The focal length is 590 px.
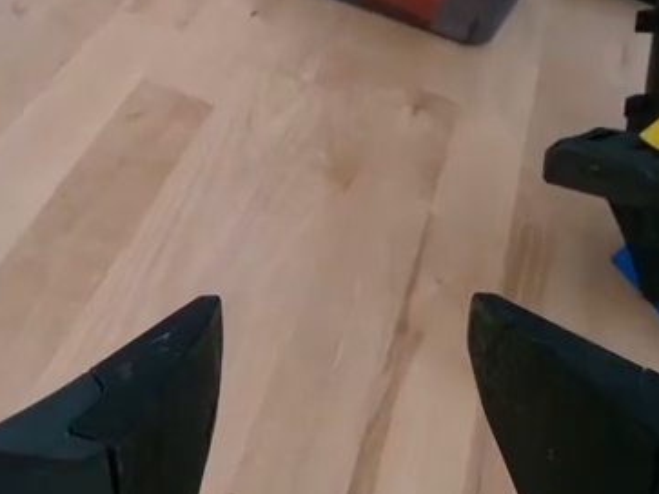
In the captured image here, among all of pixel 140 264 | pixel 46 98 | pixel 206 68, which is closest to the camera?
pixel 140 264

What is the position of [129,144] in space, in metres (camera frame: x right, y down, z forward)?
(-0.112, -0.057, 0.320)

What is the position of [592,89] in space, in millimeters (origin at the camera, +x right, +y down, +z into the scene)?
(186, -112, 426)

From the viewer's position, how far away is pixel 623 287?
33.8 cm

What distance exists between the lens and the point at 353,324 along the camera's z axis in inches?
11.45

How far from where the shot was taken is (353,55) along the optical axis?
0.395m

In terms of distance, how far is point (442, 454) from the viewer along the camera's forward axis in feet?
0.875

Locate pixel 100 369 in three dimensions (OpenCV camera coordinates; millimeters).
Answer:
(-30, 16, 75)

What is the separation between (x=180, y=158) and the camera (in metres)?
0.322

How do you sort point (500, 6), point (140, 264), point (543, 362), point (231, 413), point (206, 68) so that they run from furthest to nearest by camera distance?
point (500, 6)
point (206, 68)
point (140, 264)
point (231, 413)
point (543, 362)

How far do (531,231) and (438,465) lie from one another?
149 millimetres

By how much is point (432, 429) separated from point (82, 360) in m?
0.160

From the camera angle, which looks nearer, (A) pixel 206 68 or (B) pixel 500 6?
(A) pixel 206 68

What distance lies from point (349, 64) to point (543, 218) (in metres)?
0.158

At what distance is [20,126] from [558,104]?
0.343 m

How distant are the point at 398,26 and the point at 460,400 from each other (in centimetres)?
26.9

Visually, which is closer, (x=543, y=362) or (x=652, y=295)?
(x=543, y=362)

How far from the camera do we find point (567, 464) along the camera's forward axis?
7.8 centimetres

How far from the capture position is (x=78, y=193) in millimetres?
297

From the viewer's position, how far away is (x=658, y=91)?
28.7cm

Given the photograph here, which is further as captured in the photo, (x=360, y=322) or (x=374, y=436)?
(x=360, y=322)

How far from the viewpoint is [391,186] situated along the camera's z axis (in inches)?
13.45

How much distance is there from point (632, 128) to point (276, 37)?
22.4cm
